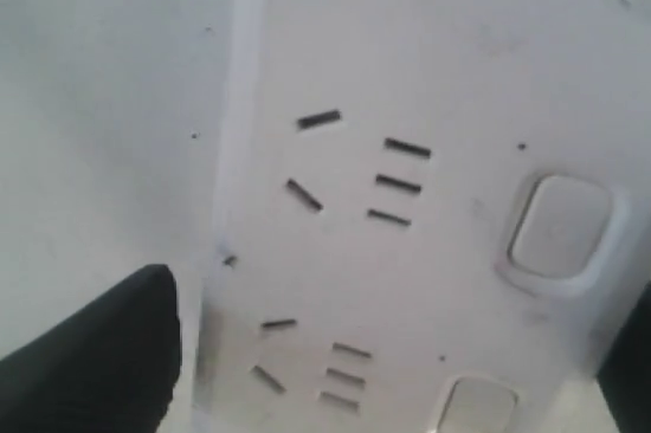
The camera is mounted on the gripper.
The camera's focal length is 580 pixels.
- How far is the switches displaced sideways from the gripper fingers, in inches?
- 1.0 inches to the right or so.
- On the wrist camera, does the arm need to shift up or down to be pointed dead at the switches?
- Head up to aim at the switches.
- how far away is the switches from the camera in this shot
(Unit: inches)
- Depth: 3.4 inches.
